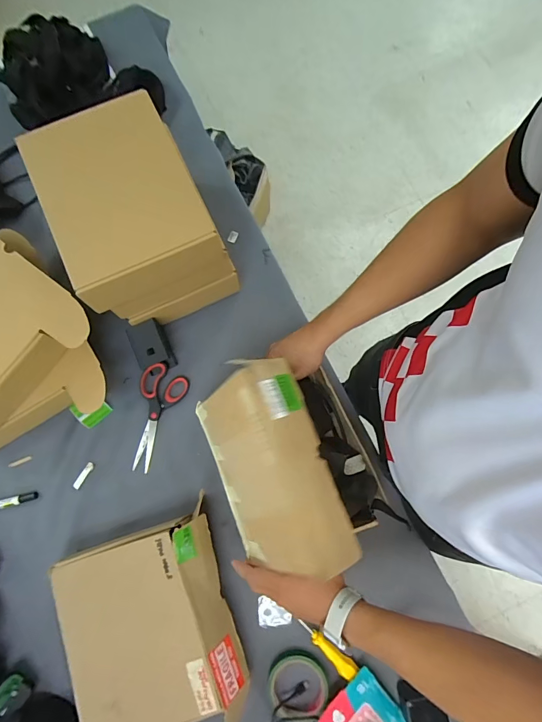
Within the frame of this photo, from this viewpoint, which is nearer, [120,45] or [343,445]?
[343,445]

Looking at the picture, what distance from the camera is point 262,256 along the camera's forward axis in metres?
0.742

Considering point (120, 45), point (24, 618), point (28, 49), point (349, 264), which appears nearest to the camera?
point (24, 618)

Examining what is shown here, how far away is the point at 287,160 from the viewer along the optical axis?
1613mm

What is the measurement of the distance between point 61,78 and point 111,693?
1077mm

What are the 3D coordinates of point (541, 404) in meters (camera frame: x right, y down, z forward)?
(0.164, 0.027, 0.227)

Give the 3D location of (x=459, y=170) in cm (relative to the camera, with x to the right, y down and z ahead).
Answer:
(73.3, -73.6, 150.3)

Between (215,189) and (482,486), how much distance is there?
692 mm

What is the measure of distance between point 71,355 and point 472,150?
167.9cm

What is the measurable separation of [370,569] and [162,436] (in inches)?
16.41

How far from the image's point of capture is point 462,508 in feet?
1.019

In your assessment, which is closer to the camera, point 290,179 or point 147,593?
point 147,593

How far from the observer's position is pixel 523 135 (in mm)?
319

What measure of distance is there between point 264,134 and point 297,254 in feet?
1.891

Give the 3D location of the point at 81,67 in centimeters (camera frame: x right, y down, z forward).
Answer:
(-37.1, -57.2, 76.4)

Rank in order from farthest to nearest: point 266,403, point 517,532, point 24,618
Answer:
point 24,618
point 266,403
point 517,532

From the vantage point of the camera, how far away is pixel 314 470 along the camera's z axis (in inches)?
17.32

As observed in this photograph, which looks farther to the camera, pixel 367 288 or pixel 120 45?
pixel 120 45

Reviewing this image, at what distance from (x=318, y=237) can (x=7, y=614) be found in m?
1.426

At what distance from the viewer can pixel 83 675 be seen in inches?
20.32

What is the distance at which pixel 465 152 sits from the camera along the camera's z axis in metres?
1.549

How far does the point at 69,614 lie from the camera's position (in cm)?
53.0

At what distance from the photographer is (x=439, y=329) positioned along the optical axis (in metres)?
0.399
